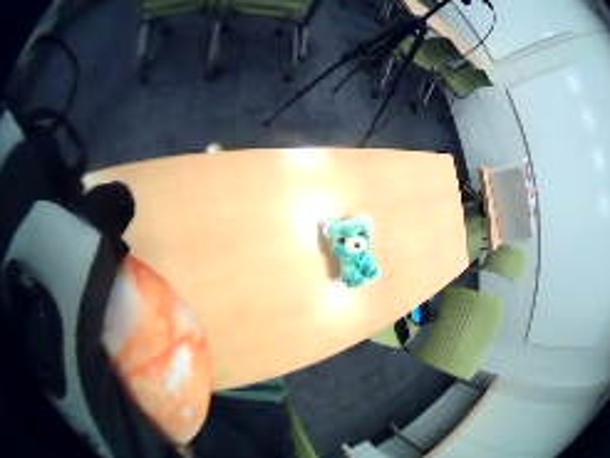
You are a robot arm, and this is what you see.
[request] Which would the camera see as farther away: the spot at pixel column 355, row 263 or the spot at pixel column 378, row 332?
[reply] spot at pixel column 378, row 332
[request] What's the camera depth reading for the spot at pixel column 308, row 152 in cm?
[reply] 36.3
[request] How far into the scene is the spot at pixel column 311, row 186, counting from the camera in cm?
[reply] 36.5
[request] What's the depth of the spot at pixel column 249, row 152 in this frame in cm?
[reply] 32.5
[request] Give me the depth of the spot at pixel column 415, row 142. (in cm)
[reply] 145.7
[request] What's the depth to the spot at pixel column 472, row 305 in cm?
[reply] 71.3
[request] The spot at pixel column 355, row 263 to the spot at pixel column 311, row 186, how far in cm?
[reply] 17.2
